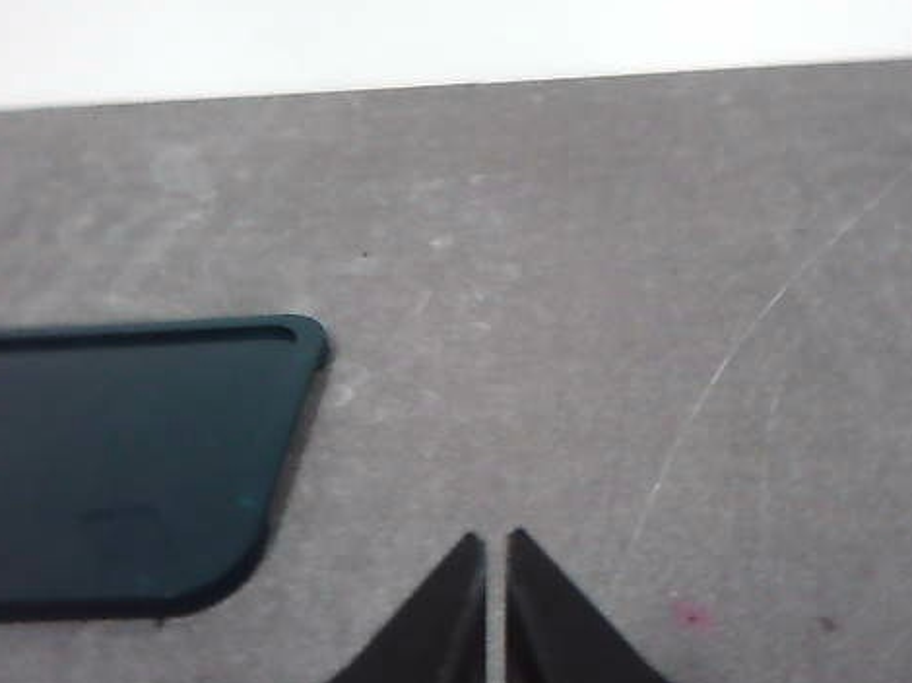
Along the direction of approach, how far does the flat dark tray @ (68, 460) lie ahead of the tips, in mm?
Approx. 186 mm.
Give the horizontal offset in the image from the fingertips to the flat dark tray @ (68, 460). (in mm)
157 mm to the left.
